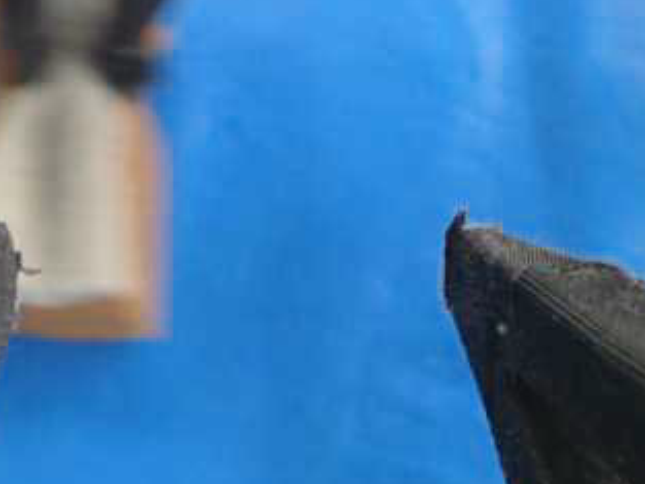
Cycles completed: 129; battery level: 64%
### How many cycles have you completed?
You have completed 129 cycles.

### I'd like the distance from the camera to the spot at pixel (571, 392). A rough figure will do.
Roughly 124 mm.

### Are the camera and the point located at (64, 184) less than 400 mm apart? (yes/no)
yes

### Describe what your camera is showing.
Dark gripper fingers are at the edges of the view over a bright blue surface, with a blurry white and orange-brown object with a dark part above it at the upper left.

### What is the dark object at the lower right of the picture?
It looks like one of your gripper's fingers, dark and worn at the tip.

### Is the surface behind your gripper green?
No, the surface is blue.

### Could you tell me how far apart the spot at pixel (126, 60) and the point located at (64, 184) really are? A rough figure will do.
They're about 33 mm apart.

